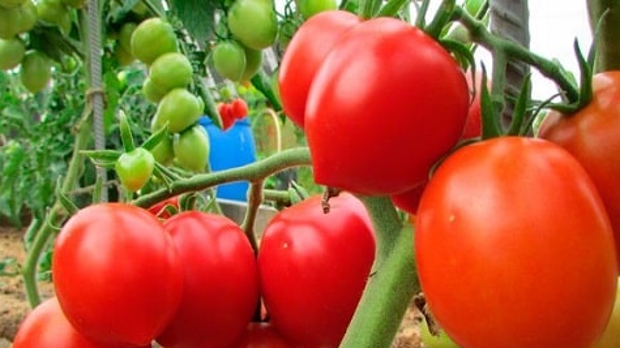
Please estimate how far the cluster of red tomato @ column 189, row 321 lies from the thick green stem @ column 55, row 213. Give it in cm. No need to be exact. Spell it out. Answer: thirty-two centimetres
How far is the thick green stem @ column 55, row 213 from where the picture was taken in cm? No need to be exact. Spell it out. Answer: seventy-three centimetres
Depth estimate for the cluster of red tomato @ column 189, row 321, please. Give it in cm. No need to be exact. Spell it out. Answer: forty-four centimetres
